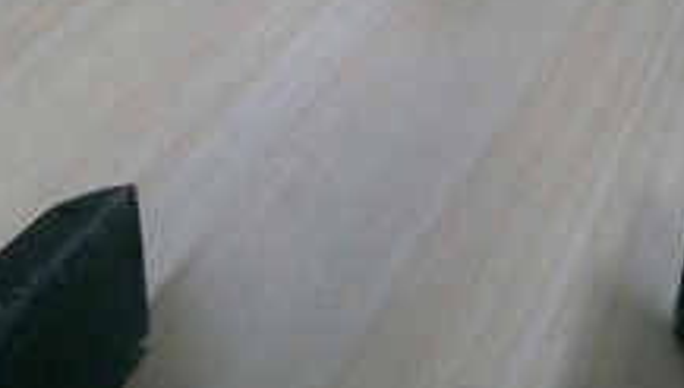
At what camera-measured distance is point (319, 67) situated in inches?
4.95

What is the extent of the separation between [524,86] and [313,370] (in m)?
0.06

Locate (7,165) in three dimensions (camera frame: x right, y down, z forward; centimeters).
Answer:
(-5.7, -0.5, 11.7)

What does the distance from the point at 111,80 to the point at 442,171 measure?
6.2 centimetres

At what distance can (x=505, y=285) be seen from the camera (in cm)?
10.6

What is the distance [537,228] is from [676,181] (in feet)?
0.09

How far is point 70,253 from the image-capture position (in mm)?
72

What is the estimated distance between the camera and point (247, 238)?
11.0cm

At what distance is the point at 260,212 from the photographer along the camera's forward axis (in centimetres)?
11.2

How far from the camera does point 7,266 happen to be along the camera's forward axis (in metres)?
0.07

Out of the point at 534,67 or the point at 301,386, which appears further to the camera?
the point at 534,67

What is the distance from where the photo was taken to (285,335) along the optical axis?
0.338 feet

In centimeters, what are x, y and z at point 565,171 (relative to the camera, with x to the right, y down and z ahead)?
(3.8, -0.4, 11.5)

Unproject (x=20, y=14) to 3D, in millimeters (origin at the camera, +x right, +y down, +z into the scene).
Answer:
(-62, -35, 132)

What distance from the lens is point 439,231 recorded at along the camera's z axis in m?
0.11

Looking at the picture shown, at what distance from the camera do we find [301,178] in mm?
115

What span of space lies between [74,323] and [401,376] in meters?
0.05

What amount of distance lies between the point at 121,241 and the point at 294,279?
3.1 cm

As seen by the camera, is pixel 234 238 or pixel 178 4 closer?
pixel 234 238

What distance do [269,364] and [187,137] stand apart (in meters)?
0.04
